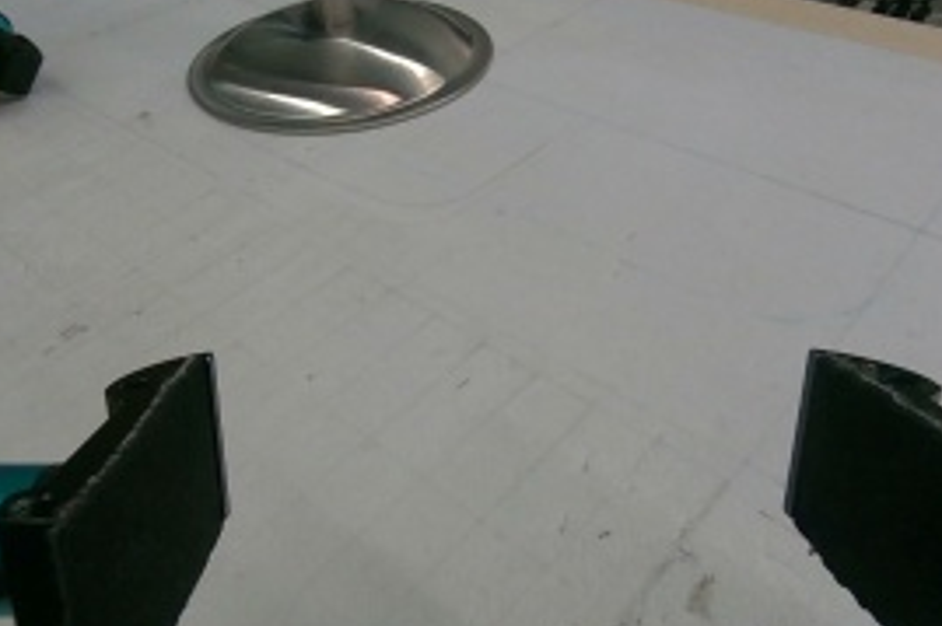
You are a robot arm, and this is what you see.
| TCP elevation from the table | 7.2 cm |
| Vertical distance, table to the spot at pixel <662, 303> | 0.0 cm |
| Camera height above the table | 15.8 cm |
